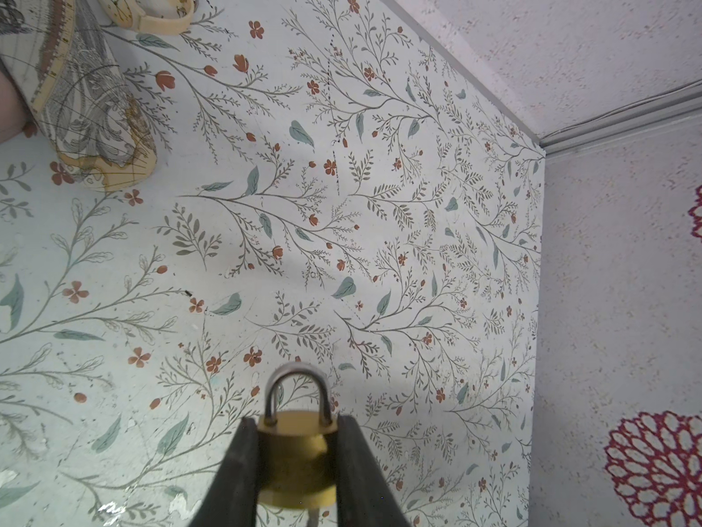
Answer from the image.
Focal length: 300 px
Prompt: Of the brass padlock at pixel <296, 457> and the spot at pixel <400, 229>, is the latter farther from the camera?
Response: yes

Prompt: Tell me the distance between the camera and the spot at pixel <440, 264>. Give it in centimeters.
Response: 44.6 cm

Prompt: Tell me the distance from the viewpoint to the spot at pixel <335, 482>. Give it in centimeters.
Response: 7.4 cm

